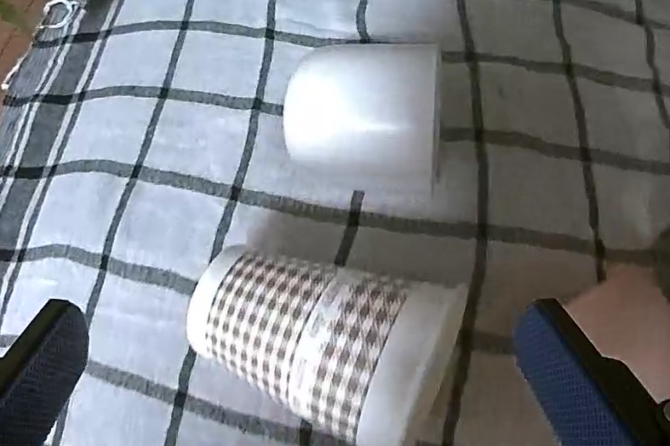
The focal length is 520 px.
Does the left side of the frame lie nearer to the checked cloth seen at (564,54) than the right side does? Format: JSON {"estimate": "no"}
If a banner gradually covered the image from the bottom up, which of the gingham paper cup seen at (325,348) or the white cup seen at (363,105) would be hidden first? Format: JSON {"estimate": "the gingham paper cup"}
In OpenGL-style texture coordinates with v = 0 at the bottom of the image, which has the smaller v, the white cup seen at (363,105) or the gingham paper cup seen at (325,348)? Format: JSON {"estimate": "the gingham paper cup"}
